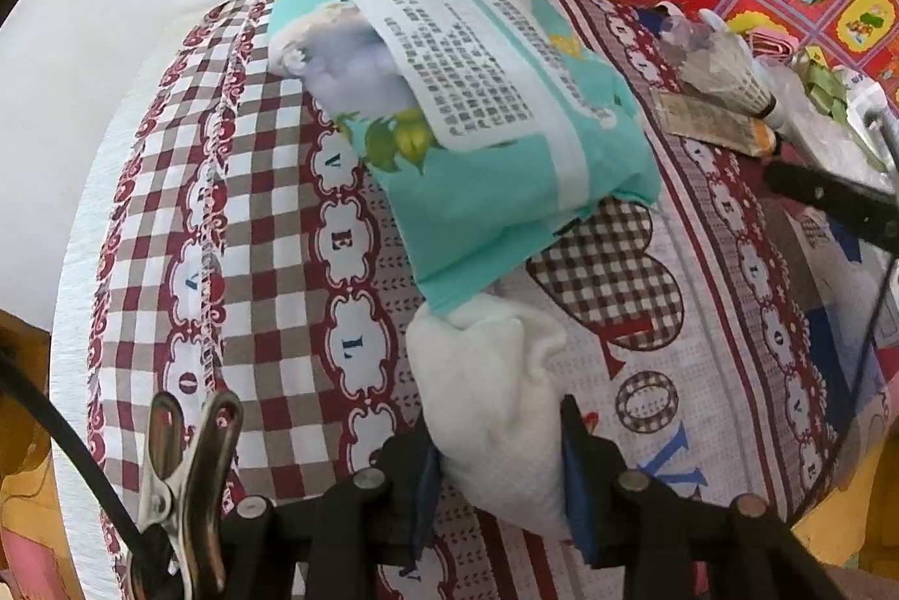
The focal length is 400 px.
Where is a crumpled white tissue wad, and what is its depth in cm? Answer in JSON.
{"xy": [493, 411], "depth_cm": 9.1}
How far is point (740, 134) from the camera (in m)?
0.190
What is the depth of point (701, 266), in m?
0.155
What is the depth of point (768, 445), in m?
0.136
